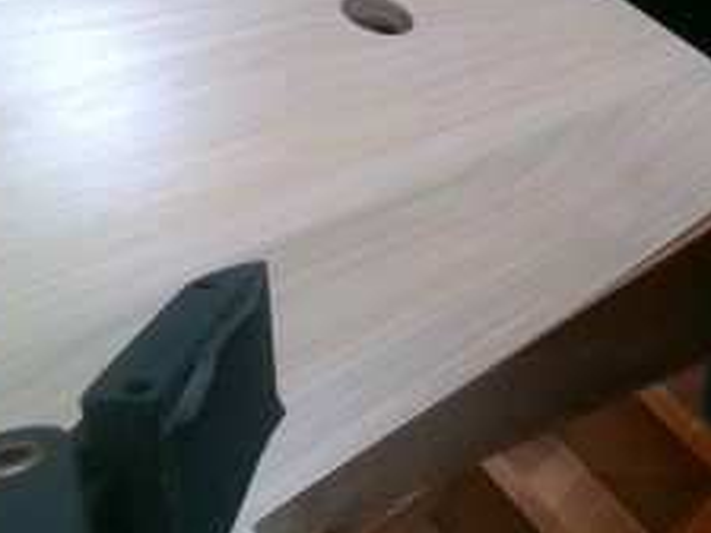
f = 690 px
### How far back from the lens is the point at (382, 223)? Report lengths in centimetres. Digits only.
32.4

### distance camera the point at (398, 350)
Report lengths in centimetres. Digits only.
27.8

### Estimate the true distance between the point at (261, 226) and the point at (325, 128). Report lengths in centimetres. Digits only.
8.2

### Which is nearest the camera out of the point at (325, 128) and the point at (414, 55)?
point at (325, 128)

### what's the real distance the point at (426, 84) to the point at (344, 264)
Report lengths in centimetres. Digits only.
16.1

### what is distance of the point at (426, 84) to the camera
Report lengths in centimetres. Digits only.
41.2

